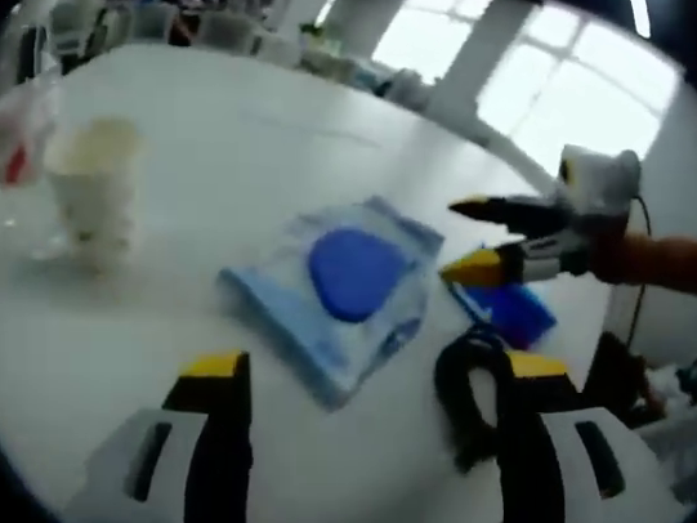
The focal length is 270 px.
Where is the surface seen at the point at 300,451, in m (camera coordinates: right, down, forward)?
(-0.028, 0.103, 0.121)

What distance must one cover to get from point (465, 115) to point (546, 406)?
193.9 cm

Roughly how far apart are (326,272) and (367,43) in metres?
5.129

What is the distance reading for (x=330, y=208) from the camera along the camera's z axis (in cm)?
26.4

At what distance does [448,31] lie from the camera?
2475 mm

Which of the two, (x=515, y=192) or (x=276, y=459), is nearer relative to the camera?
(x=276, y=459)

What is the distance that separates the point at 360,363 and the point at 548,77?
2.963 m

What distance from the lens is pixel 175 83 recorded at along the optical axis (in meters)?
0.360

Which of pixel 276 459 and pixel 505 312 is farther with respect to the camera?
pixel 505 312

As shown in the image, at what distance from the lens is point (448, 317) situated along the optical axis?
9.85 inches

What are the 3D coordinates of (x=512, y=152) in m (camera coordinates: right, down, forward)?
(1.550, -1.022, 2.116)

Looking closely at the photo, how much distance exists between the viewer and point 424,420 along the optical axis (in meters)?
0.162

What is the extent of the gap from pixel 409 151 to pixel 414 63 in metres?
3.594

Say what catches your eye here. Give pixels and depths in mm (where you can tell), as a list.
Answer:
- white table (205, 184): 229 mm
- small blue pack (513, 313): 253 mm
- orange sleeve (693, 268)
- red label (16, 166)

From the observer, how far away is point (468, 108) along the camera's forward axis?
5.014 feet

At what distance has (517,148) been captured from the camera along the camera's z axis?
206.5 centimetres

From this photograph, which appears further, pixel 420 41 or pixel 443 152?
pixel 420 41

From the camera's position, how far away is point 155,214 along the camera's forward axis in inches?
7.06
